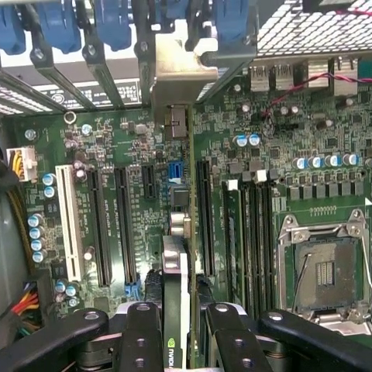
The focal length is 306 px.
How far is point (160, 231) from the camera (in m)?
0.238
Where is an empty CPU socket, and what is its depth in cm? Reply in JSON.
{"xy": [321, 271], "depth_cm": 24.5}
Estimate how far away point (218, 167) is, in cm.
23.4
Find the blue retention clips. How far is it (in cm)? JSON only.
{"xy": [111, 19], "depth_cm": 10.4}
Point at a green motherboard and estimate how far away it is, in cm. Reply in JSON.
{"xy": [278, 139], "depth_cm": 23.4}
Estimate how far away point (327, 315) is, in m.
0.247
